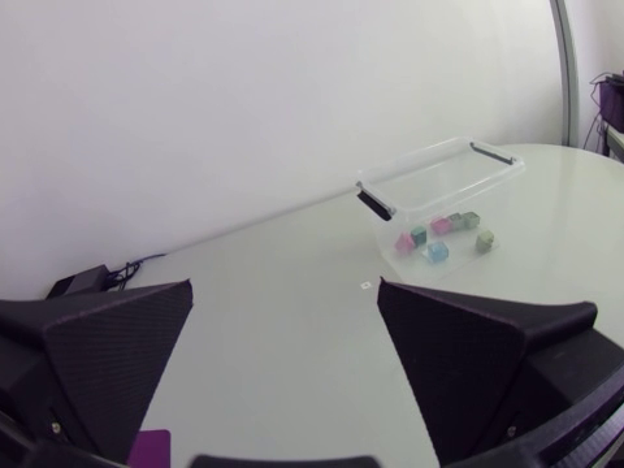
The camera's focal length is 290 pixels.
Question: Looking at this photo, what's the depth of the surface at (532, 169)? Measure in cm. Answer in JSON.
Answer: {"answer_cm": 69}

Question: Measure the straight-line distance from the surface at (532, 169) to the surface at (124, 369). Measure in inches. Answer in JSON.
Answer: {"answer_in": 39}

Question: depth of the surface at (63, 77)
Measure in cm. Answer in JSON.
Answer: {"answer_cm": 48}

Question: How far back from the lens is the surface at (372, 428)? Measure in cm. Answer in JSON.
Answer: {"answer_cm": 31}

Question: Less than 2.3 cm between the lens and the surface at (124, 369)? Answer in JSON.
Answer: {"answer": false}

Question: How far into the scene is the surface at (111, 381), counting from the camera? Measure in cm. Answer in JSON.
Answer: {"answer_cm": 5}

